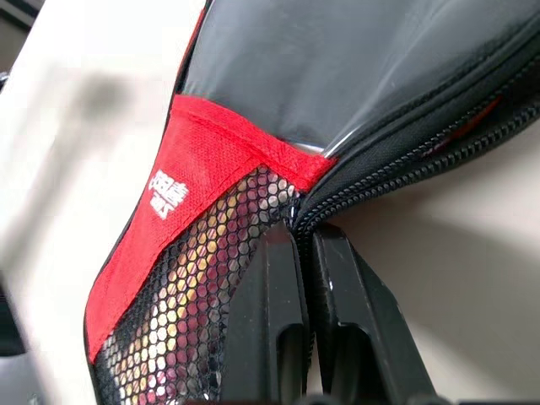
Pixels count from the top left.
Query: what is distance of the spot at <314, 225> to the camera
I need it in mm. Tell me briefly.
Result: 87 millimeters, roughly.
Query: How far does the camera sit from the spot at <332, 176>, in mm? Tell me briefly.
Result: Maybe 86 millimeters.
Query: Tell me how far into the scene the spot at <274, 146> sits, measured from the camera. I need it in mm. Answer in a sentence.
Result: It's about 105 millimeters away.
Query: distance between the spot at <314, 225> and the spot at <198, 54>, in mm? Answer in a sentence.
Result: The distance is about 103 millimeters.
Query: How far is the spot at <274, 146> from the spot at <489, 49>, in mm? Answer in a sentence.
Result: The distance is about 59 millimeters.
